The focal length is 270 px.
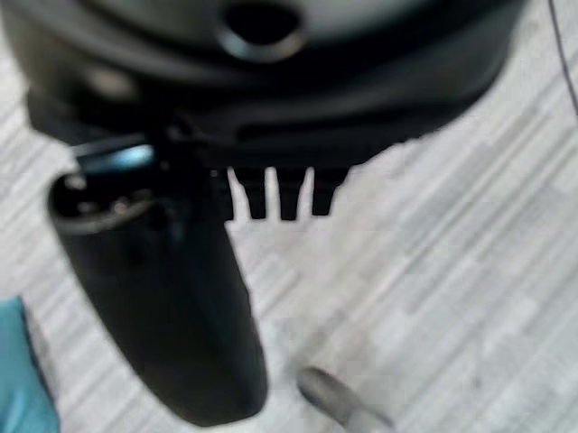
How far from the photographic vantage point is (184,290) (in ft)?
0.217

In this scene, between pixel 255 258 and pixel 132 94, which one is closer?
pixel 132 94

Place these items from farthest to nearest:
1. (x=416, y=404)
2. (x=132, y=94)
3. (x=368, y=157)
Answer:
(x=416, y=404) → (x=368, y=157) → (x=132, y=94)

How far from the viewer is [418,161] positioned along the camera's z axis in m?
0.681

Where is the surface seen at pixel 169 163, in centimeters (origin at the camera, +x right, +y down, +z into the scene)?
(-2.7, -1.4, 6.2)

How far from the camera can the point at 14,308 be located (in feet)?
2.408

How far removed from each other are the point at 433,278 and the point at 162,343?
658mm

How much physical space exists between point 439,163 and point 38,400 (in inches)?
44.93

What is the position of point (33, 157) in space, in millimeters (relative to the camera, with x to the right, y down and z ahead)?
(-773, -211, 820)

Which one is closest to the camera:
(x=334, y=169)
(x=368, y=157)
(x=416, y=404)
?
(x=368, y=157)

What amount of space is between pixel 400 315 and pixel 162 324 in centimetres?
63.4

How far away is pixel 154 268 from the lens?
0.061 meters

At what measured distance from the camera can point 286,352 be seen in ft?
2.103

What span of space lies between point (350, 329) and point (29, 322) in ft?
2.822

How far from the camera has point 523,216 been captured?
24.03 inches

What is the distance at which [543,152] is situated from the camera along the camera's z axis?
2.064 ft

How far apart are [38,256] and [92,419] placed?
18.14 inches

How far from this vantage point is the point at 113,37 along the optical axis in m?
0.042

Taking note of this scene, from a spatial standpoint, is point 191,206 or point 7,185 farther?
point 7,185

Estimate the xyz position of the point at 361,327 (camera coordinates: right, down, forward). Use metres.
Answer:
(0.167, 0.230, 0.617)

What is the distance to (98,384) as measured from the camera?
2.169 ft

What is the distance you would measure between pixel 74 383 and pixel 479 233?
1.044 meters

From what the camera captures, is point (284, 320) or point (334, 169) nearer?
point (334, 169)
